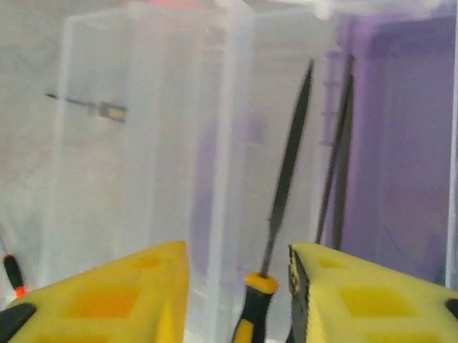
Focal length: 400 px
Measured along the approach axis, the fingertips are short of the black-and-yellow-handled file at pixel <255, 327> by 6.1 centimetres.
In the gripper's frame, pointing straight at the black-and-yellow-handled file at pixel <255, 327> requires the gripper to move down.
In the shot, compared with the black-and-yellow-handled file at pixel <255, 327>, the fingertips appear higher.
